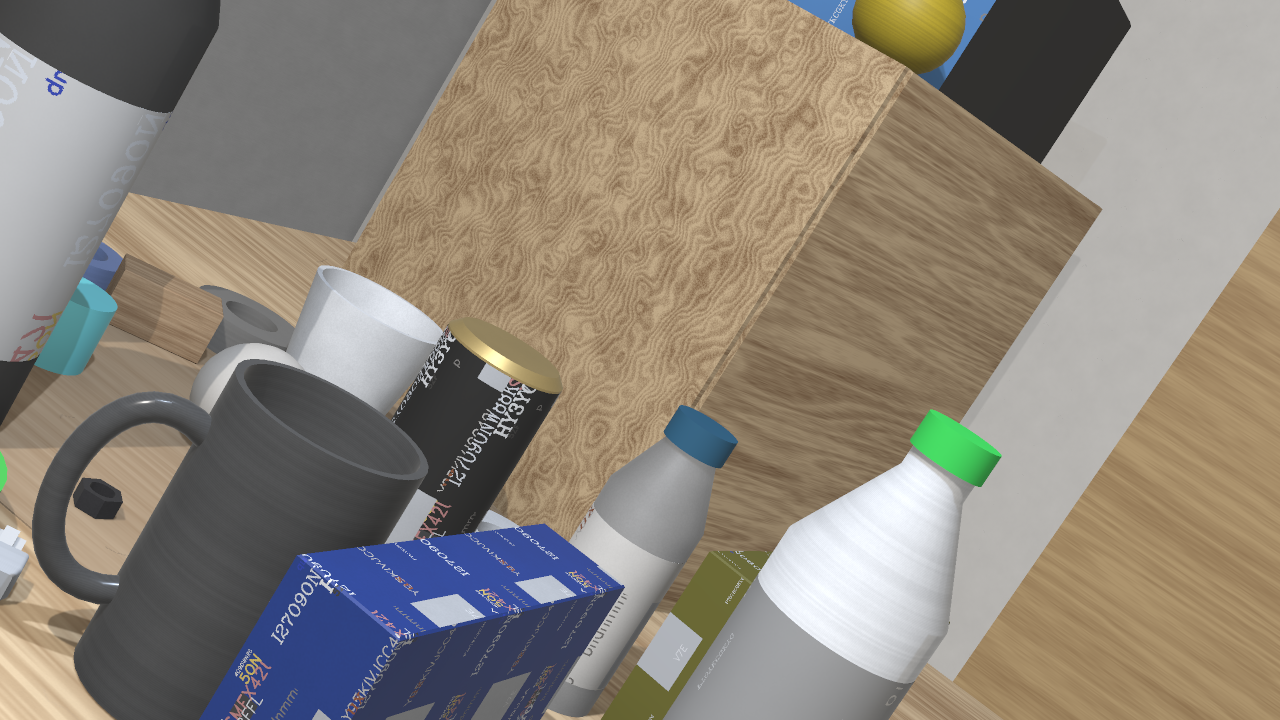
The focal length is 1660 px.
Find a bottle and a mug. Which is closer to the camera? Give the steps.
Bottle: at (644, 541), depth ≈ 70.6 cm
Mug: at (221, 527), depth ≈ 51.2 cm
Comparison: 51.2 < 70.6
Closer to the camera: mug
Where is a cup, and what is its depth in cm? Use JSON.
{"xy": [360, 338], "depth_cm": 83.4}
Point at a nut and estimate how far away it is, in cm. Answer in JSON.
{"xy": [97, 498], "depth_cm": 64.0}
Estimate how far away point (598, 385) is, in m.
0.902
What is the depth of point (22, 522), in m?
0.608
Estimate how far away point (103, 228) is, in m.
0.628
